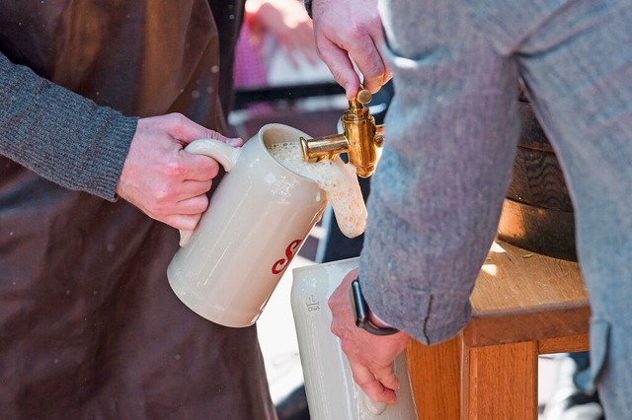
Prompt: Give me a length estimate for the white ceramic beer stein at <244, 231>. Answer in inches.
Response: 7

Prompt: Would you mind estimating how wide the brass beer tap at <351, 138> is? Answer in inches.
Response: 2

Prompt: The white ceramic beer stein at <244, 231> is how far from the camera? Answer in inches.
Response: 44

